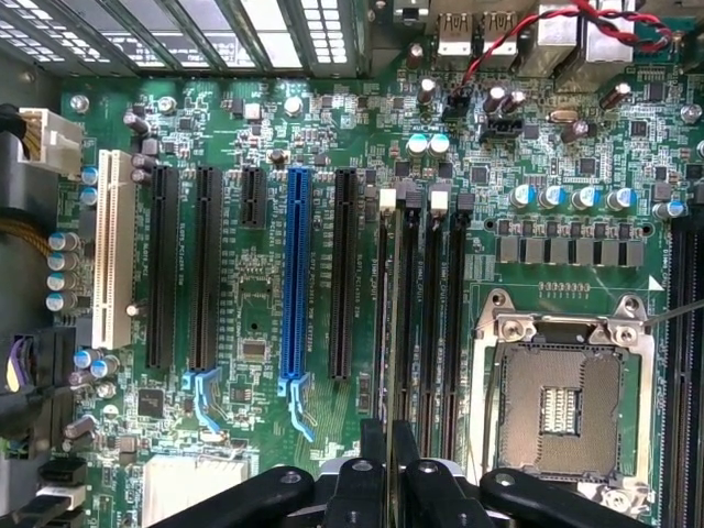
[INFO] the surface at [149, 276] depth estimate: 19.0 cm
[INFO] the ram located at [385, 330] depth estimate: 19.1 cm
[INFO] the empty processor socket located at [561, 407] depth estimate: 18.6 cm
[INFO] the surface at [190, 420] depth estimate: 19.8 cm
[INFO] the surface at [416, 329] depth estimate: 18.9 cm
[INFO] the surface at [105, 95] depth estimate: 20.0 cm
